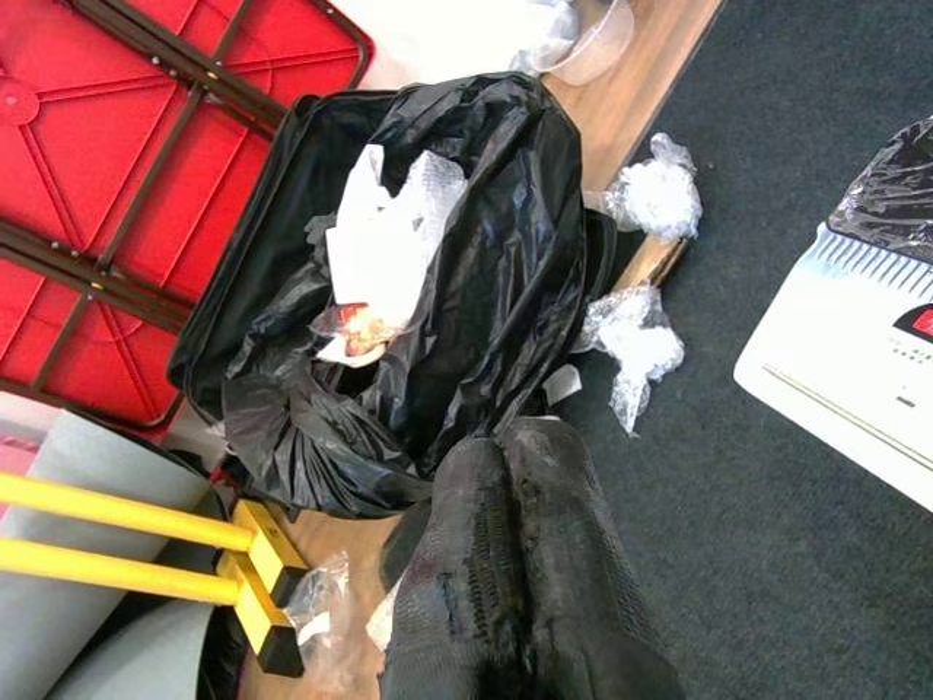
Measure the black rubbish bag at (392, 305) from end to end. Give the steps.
Physical size ~ 49.6 cm
Opposite edges: (297, 504), (503, 74)
Size in the image = sqrt((503 - 297)**2 + (504 - 74)**2) = 477 px
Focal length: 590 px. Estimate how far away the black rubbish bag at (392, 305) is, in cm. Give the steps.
Distance = focal length * physical size / size in the image = 590 * 49.6 / 477 = 61.4 cm
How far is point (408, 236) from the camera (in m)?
0.673
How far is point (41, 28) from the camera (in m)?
0.881
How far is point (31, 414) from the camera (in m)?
1.052
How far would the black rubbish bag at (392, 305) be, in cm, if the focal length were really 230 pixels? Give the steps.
Distance = focal length * physical size / size in the image = 230 * 49.6 / 477 = 23.9 cm
